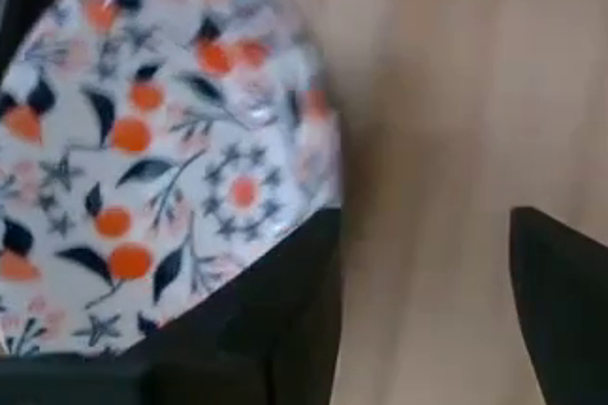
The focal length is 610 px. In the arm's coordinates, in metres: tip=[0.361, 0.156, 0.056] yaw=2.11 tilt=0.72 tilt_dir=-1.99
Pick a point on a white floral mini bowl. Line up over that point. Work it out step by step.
White floral mini bowl: at (155, 147)
Where the gripper would land: (521, 251)
Offset right in the picture ~ -0.112 m
Offset up in the picture ~ 0.035 m
Picture right, in the arm's axes = (cos(yaw), sin(yaw)) = (cos(2.11), sin(2.11)) = (-0.513, 0.858)
Picture up, in the arm's axes = (-sin(yaw), cos(yaw)) = (-0.858, -0.513)
Move = offset right * picture right + offset up * picture up = -0.112 * (-0.513, 0.858) + 0.035 * (-0.858, -0.513) = (0.027, -0.114) m
New position = tip + move = (0.361, 0.156) + (0.027, -0.114) = (0.388, 0.042) m
Distance to move = sqrt(0.027**2 + (-0.114)**2) = 0.117 m
Lined up before moving (within 0.02 m)? 0.117 >= 0.02, so no
